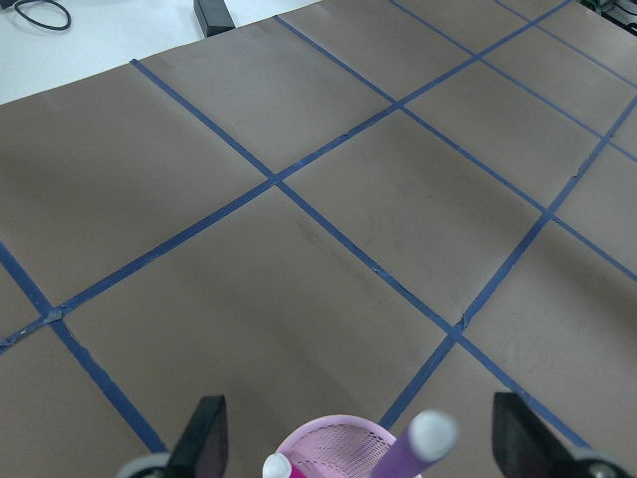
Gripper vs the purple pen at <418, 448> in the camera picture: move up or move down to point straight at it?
Down.
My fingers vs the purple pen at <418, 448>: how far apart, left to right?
Right: 2.7 centimetres.
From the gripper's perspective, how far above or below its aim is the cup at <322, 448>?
Down: 7.8 centimetres.
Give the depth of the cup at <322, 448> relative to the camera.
27.3 centimetres.
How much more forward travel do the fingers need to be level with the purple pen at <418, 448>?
2.3 centimetres.
